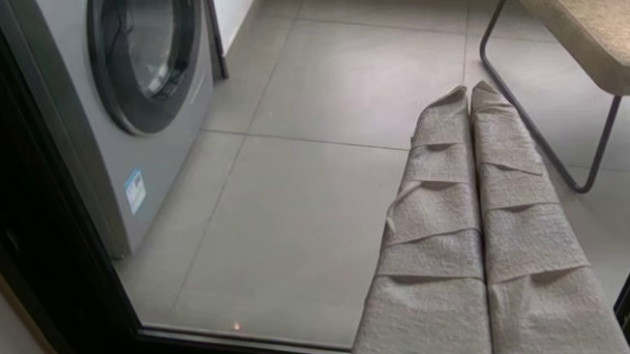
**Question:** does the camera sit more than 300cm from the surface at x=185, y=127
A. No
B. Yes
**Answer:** A

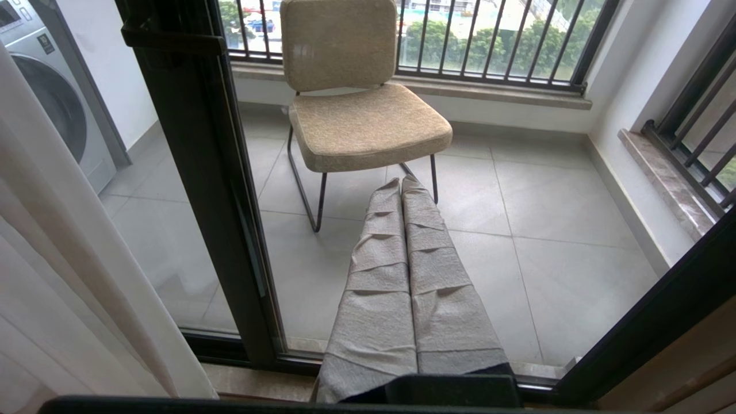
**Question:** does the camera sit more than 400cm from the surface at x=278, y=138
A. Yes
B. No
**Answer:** B

